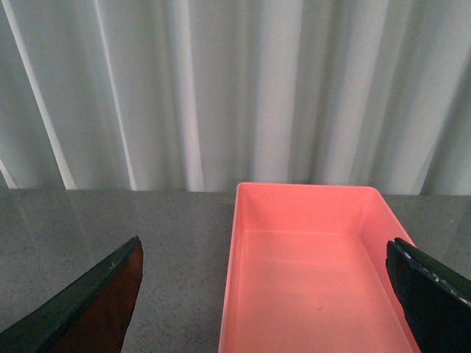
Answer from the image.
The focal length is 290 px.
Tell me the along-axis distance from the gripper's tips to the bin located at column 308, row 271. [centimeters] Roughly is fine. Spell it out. Twenty-six centimetres.
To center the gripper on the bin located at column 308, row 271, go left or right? Right.
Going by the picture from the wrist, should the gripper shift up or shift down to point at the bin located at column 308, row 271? Down.
